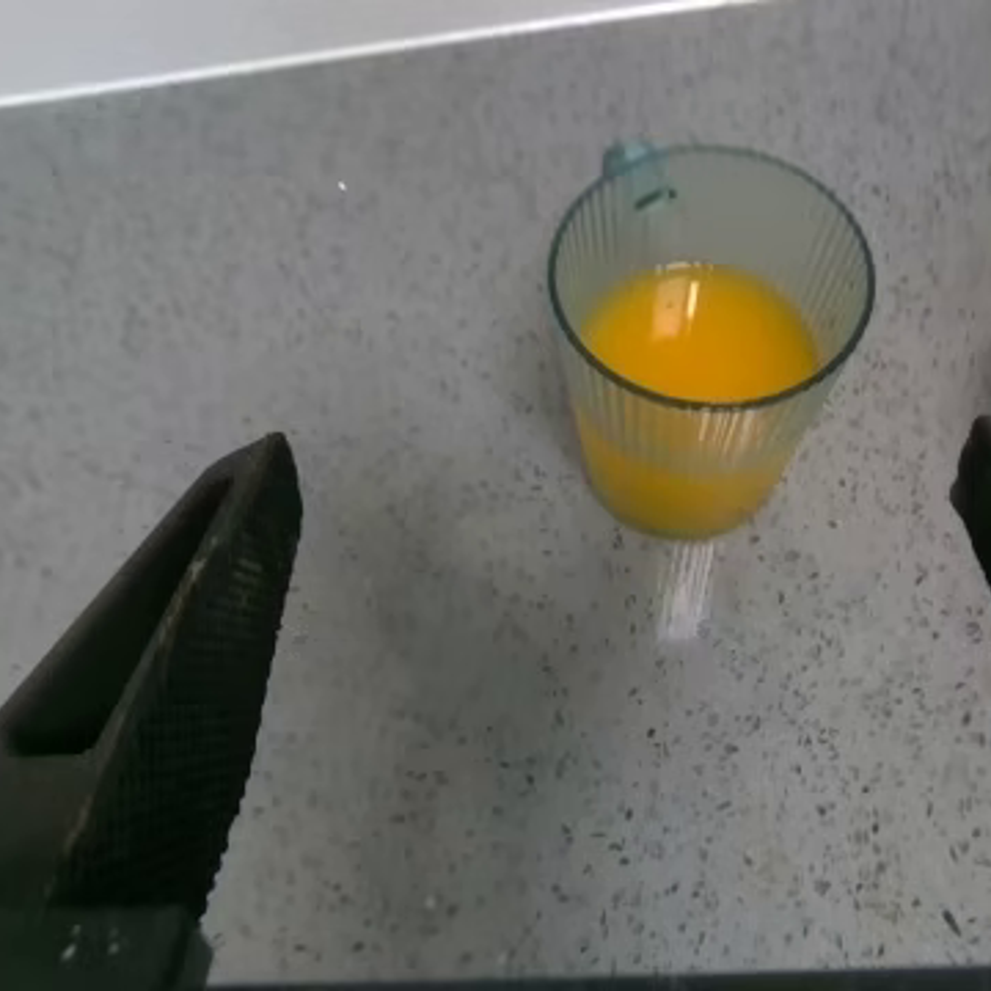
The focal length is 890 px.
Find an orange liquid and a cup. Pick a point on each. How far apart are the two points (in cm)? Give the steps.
Orange liquid: pixel (695, 331), depth ≈ 27.1 cm
Cup: pixel (700, 205), depth ≈ 26.0 cm
Gap in the image plane ≈ 3.5 cm
Depth gap = 27.1 − 26.0 = 1.1 cm
Distance = √(gap in the image plane² + depth gap²) = √(3.5² + 1.1²) = 3.7 cm
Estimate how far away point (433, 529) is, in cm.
32.1
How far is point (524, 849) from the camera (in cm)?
27.5
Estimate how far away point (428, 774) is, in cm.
28.6
